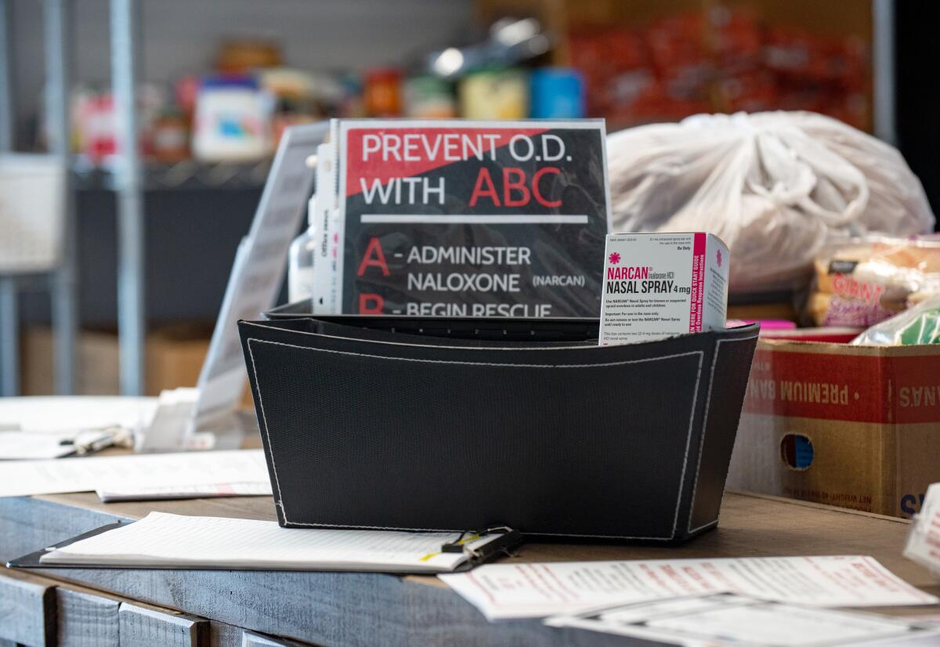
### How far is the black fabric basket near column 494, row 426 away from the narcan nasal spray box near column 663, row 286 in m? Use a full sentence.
distance from the black fabric basket near column 494, row 426 to the narcan nasal spray box near column 663, row 286 is roughly 0.15m

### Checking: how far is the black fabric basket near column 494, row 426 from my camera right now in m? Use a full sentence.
From the viewpoint of this photo, the black fabric basket near column 494, row 426 is 1.23m away.

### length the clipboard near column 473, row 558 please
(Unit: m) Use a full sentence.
Tip to tip, the clipboard near column 473, row 558 measures about 0.34m.

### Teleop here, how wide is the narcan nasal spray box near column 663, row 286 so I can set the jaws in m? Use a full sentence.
The real-world width of the narcan nasal spray box near column 663, row 286 is close to 0.07m.

